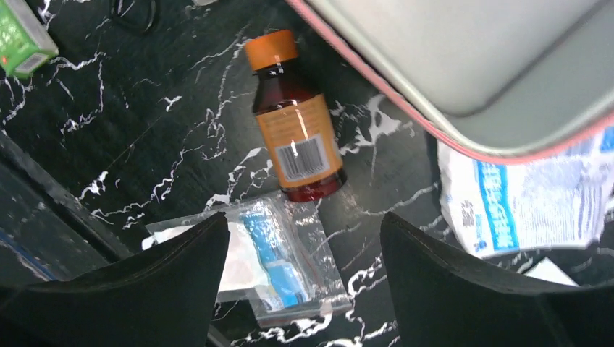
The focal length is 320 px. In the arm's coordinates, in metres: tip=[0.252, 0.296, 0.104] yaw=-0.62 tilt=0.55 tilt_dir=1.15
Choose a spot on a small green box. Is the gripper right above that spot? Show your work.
Small green box: pixel (28, 48)
Spot straight below the gripper: (302, 182)
Gap right in the image: about -0.184 m
Gap up in the image: about 0.077 m
Image right, in the arm's axes = (cos(yaw), sin(yaw)) = (cos(-0.62), sin(-0.62)) = (0.814, -0.581)
Image up, in the arm's axes = (-sin(yaw), cos(yaw)) = (0.581, 0.814)
Move = gap right * image right + gap up * image up = -0.184 * (0.814, -0.581) + 0.077 * (0.581, 0.814) = (-0.105, 0.170) m
New position = tip + move = (0.252, 0.296) + (-0.105, 0.170) = (0.147, 0.466) m
Length of the move = sqrt((-0.105)^2 + 0.170^2) = 0.200 m
Lined up (within 0.02 m)? 0.200 >= 0.02, so no
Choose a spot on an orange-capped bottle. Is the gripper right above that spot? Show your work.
Orange-capped bottle: pixel (290, 108)
Spot straight below the gripper: (302, 182)
Gap right in the image: about -0.006 m
Gap up in the image: about 0.043 m
Image right, in the arm's axes = (cos(yaw), sin(yaw)) = (cos(-0.62), sin(-0.62)) = (0.814, -0.581)
Image up, in the arm's axes = (-sin(yaw), cos(yaw)) = (0.581, 0.814)
Move = gap right * image right + gap up * image up = -0.006 * (0.814, -0.581) + 0.043 * (0.581, 0.814) = (0.020, 0.038) m
New position = tip + move = (0.252, 0.296) + (0.020, 0.038) = (0.272, 0.334) m
Length of the move = sqrt(0.020^2 + 0.038^2) = 0.043 m
Lined up (within 0.02 m)? 0.043 >= 0.02, so no
